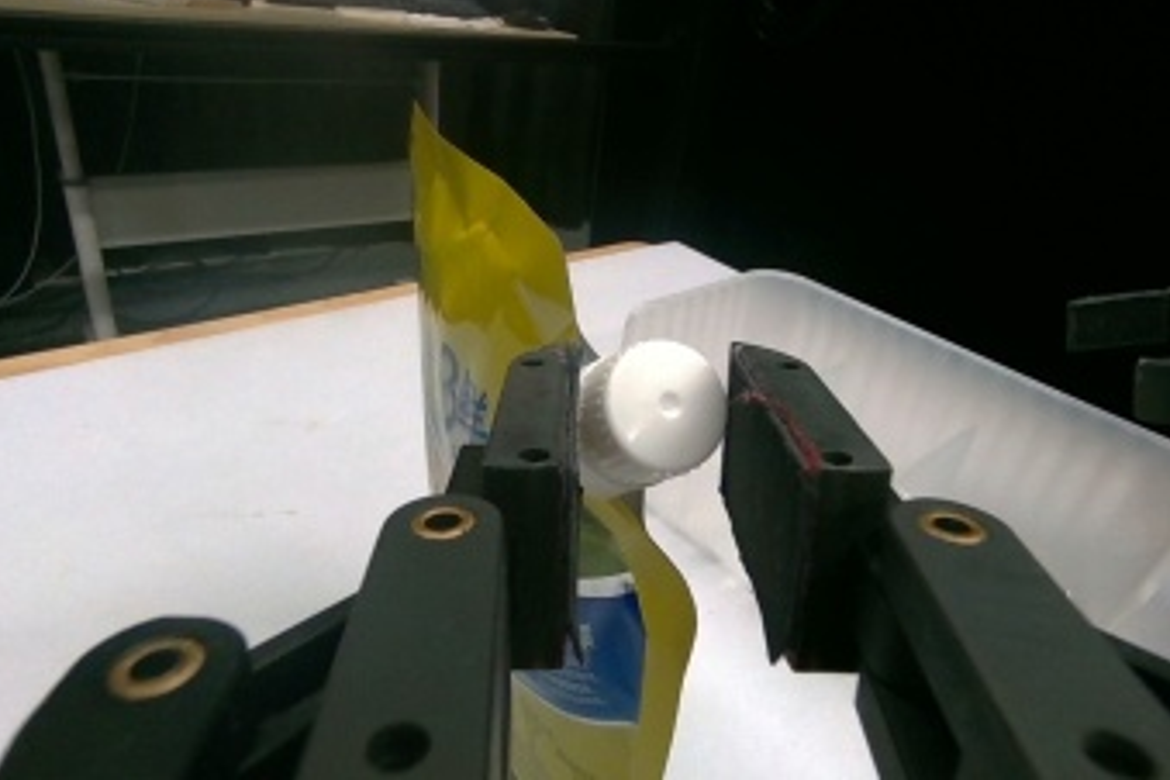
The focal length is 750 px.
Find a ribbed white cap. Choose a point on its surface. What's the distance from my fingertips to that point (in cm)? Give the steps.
Where the fingertips would meet: pixel (648, 409), depth ≈ 11.2 cm
Ribbed white cap: pixel (654, 395), depth ≈ 9.3 cm
Ahead = object depth - fingertip depth = 9.3 - 11.2 = -1.9 cm
Right of the fingertips ≈ -0.1 cm
Down from the fingertips ≈ -0.3 cm
Distance = sqrt(ahead^2 + right^2 + down^2) = sqrt((-1.9)^2 + (-0.1)^2 + (-0.3)^2) = 1.9 cm
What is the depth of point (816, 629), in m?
0.076
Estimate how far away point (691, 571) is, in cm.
34.4
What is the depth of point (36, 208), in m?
1.481
